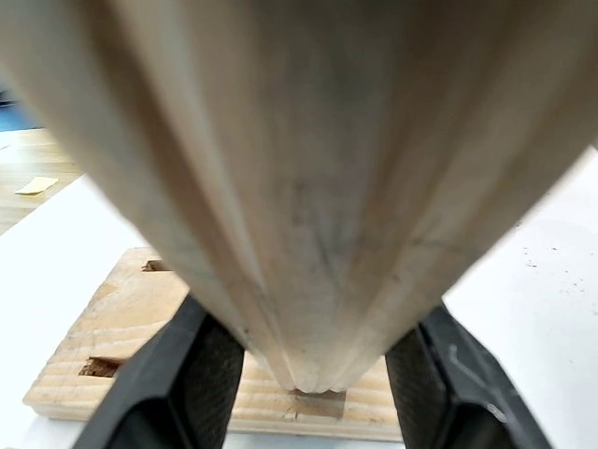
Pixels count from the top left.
Prompt: What depth does the camera see pixel 290,150 at?
A) 4.0 cm
B) 2.0 cm
Response: A) 4.0 cm

Prompt: distance camera pixel 234,117
A) 2.5 cm
B) 3.9 cm
C) 5.9 cm
Response: B) 3.9 cm

Prompt: What depth does the camera see pixel 236,15 at?
A) 7.2 cm
B) 3.3 cm
Response: B) 3.3 cm

Prompt: In the actual world, pixel 236,15 is how far from pixel 283,319?
A) 11.5 cm
B) 5.2 cm
Response: B) 5.2 cm

